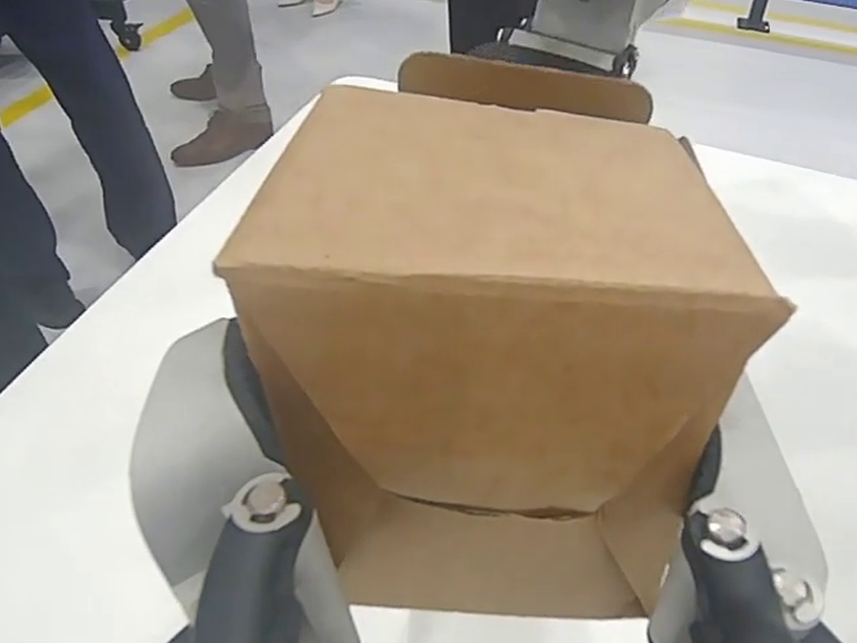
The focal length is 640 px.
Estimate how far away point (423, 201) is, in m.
0.10
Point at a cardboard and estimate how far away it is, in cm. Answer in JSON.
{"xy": [504, 323], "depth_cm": 8.6}
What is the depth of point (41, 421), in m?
0.35
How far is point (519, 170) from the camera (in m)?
0.10
